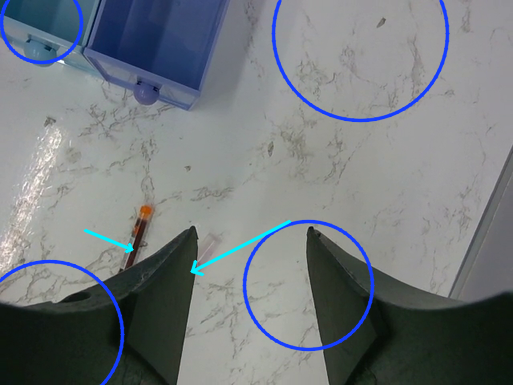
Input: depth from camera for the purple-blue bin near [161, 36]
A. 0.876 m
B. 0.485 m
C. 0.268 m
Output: C
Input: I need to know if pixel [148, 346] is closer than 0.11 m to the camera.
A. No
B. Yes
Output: B
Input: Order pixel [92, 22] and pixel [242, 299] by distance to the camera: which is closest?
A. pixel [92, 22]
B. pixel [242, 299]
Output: A
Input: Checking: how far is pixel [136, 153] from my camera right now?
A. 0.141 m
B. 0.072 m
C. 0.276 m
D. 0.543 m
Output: C
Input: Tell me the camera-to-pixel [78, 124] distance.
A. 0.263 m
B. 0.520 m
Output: A
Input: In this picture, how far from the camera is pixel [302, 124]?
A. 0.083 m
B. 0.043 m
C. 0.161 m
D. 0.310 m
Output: D
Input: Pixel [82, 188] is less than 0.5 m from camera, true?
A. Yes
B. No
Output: A
